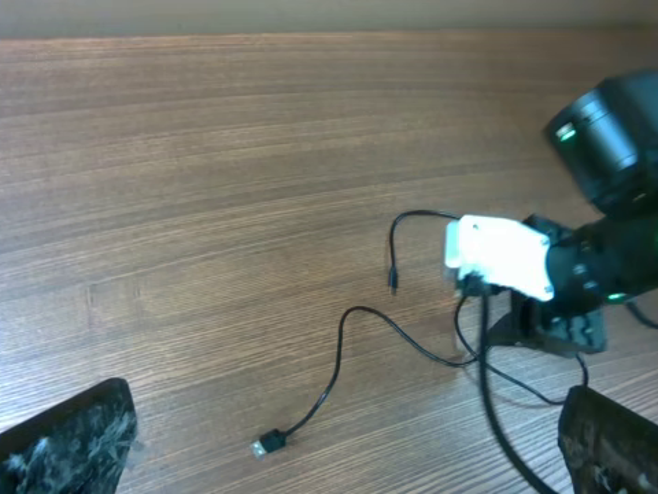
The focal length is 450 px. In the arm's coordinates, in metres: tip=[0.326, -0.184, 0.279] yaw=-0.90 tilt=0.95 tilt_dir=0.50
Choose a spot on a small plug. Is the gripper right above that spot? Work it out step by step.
Small plug: at (272, 441)
Going straight down, the gripper lands at: (265, 453)
Gap right in the image ~ 0.004 m
Gap up in the image ~ 0.008 m
Image right, in the arm's axes = (cos(yaw), sin(yaw)) = (cos(-0.90), sin(-0.90)) = (0.622, -0.783)
Image up, in the arm's axes = (-sin(yaw), cos(yaw)) = (0.783, 0.622)
Move = gap right * image right + gap up * image up = 0.004 * (0.622, -0.783) + 0.008 * (0.783, 0.622) = (0.009, 0.002) m
Target = tip + move = (0.326, -0.184) + (0.009, 0.002) = (0.335, -0.182) m
Distance to move = sqrt(0.009**2 + 0.002**2) = 0.009 m
Lined up (within 0.02 m)? 0.009 < 0.02, so yes
